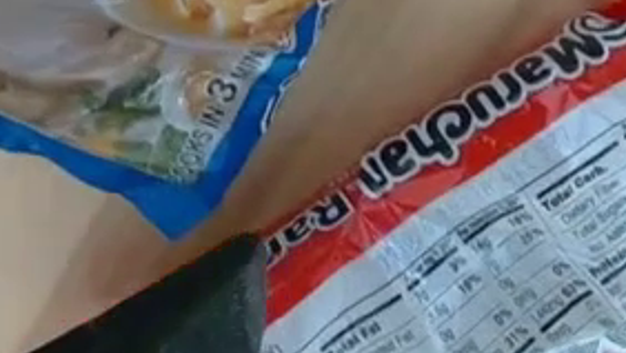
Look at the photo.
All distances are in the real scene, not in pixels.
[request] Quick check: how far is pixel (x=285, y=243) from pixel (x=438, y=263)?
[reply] 3.0 centimetres
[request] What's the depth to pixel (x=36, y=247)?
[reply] 14.8 centimetres
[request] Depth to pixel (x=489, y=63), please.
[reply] 15.1 centimetres
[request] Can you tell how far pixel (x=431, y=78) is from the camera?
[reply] 14.9 centimetres
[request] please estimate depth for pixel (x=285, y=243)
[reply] 14.2 centimetres
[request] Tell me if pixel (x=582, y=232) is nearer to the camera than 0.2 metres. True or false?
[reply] True
